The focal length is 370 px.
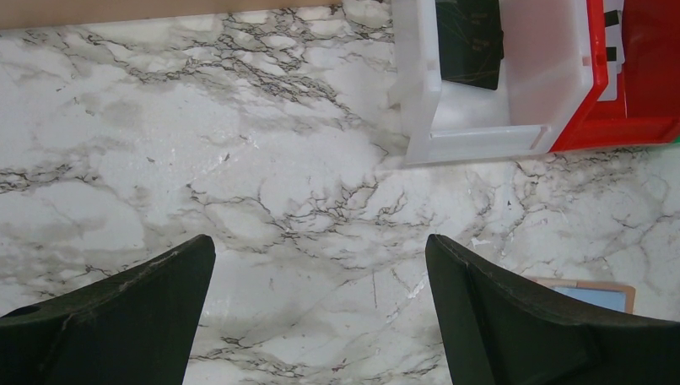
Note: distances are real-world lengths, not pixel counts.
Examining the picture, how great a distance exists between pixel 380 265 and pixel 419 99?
0.136 m

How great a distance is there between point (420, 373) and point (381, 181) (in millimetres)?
164

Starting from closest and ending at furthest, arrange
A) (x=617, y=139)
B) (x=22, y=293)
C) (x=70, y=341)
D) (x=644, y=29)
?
(x=70, y=341)
(x=22, y=293)
(x=617, y=139)
(x=644, y=29)

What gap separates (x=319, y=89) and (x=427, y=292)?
18.9cm

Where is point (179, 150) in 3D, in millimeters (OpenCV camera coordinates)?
(-121, -31, 275)

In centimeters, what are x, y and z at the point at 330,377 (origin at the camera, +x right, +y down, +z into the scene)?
(-0.8, 14.8, 29.0)

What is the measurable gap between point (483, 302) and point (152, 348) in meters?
0.089

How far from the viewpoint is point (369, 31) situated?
301mm

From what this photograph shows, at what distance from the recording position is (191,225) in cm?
27.5

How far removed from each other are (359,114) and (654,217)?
0.300 m

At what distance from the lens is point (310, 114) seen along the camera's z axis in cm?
29.2

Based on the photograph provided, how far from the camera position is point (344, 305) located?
0.961ft

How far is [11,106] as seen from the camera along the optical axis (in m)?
0.256

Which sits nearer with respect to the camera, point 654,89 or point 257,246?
point 257,246

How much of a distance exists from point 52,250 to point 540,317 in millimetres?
310

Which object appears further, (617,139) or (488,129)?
(617,139)

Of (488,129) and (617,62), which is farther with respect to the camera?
(617,62)

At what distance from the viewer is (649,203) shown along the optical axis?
0.344 metres

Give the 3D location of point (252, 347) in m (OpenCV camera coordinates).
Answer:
(-0.068, 0.120, 0.281)

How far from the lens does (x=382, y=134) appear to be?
0.988ft

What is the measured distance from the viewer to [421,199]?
30.6 cm

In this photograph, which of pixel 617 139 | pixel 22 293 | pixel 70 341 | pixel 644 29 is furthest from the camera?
pixel 644 29

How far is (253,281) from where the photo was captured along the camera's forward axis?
282mm
